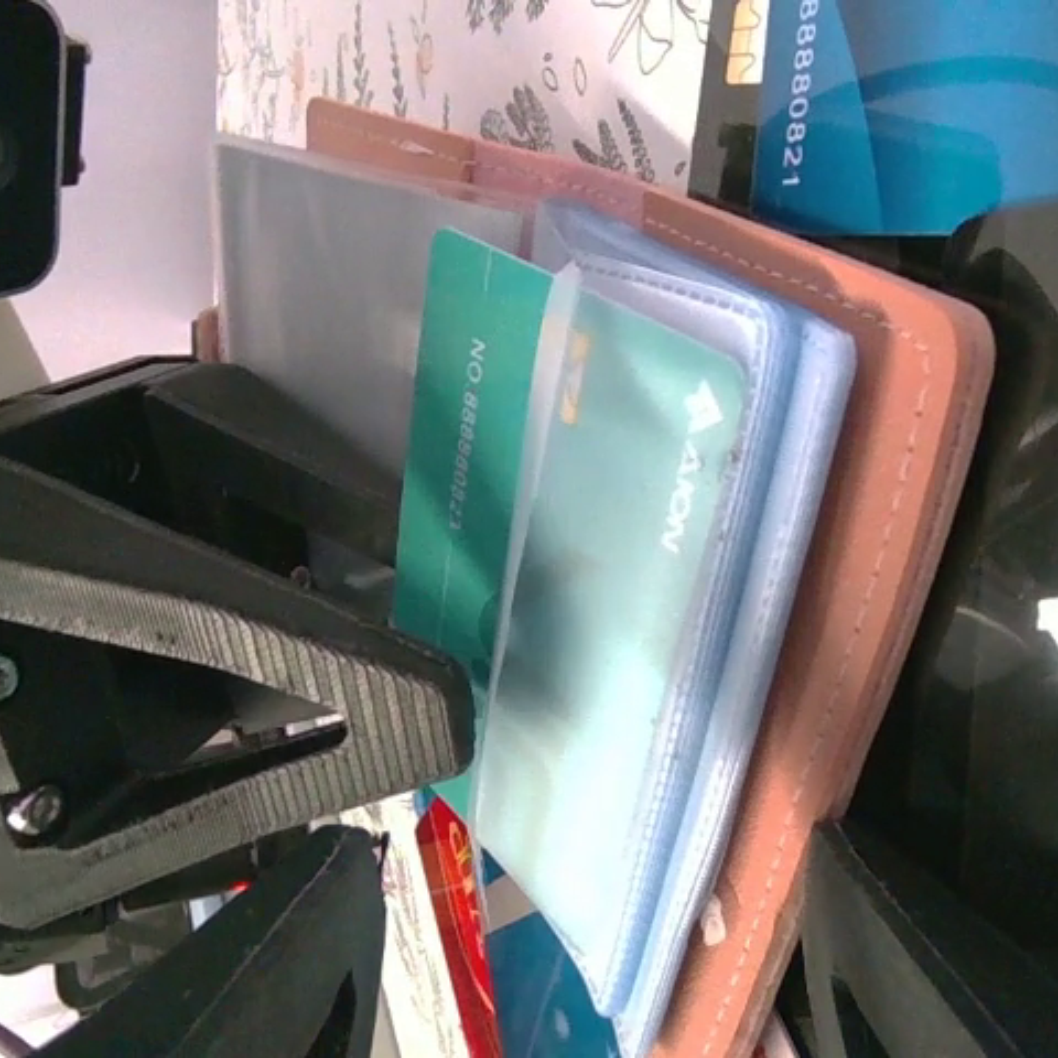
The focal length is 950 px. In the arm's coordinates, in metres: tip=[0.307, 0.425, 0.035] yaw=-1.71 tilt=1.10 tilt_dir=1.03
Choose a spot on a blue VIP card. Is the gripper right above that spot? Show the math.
Blue VIP card: pixel (948, 109)
Going straight down, the gripper lands at: (707, 849)
Error right in the image ≈ 0.024 m
Error up in the image ≈ 0.070 m
Image right, in the arm's axes = (cos(yaw), sin(yaw)) = (cos(-1.71), sin(-1.71)) = (-0.139, -0.990)
Image up, in the arm's axes = (-sin(yaw), cos(yaw)) = (0.990, -0.139)
Move = error right × image right + error up × image up = 0.024 × (-0.139, -0.990) + 0.070 × (0.990, -0.139) = (0.066, -0.033) m
Goal = tip + move = (0.307, 0.425) + (0.066, -0.033) = (0.373, 0.392) m
Distance to move = √(0.066² + (-0.033)²) = 0.074 m
Lined up (within 0.02 m)? 0.074 ≥ 0.02, so no
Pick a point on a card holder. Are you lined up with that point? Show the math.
Card holder: pixel (915, 329)
Going straight down, the gripper lands at: (707, 849)
Error right in the image ≈ 0.025 m
Error up in the image ≈ 0.052 m
Image right, in the arm's axes = (cos(yaw), sin(yaw)) = (cos(-1.71), sin(-1.71)) = (-0.139, -0.990)
Image up, in the arm's axes = (-sin(yaw), cos(yaw)) = (0.990, -0.139)
Move = error right × image right + error up × image up = 0.025 × (-0.139, -0.990) + 0.052 × (0.990, -0.139) = (0.048, -0.032) m
Goal = tip + move = (0.307, 0.425) + (0.048, -0.032) = (0.355, 0.393) m
Distance to move = √(0.048² + (-0.032)²) = 0.058 m
Lined up (within 0.02 m)? 0.058 ≥ 0.02, so no
